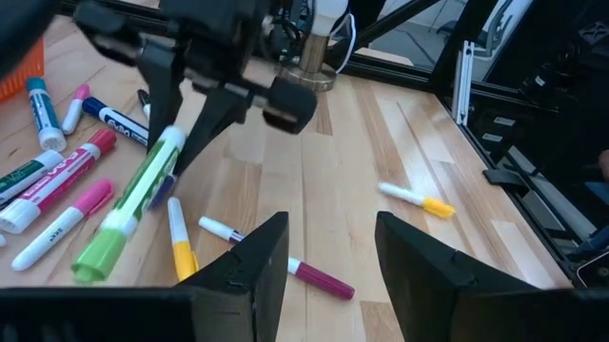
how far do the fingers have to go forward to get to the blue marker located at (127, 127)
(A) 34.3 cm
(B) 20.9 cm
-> B
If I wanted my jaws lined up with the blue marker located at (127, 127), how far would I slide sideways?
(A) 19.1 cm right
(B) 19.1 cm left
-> B
